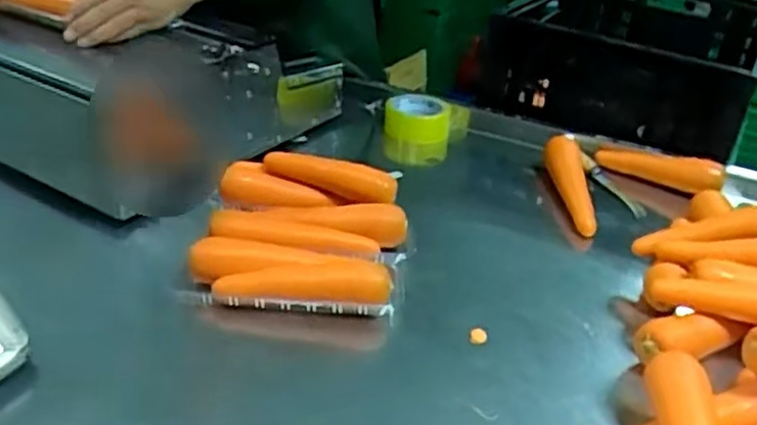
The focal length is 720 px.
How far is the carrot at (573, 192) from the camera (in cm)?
95.3
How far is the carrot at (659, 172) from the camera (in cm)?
101.2
